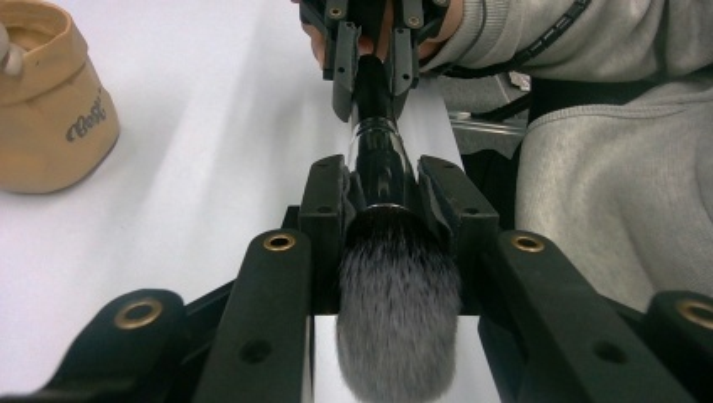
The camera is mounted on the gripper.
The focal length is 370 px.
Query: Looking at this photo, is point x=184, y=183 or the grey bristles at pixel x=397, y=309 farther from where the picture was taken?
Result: That would be point x=184, y=183.
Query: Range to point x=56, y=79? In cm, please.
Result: About 18.5 cm.
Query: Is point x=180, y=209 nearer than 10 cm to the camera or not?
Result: no
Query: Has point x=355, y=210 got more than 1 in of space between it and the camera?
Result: yes
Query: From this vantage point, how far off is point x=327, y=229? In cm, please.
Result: I'd estimate 7.7 cm.
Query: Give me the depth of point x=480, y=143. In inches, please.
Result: The depth is 45.9 in.
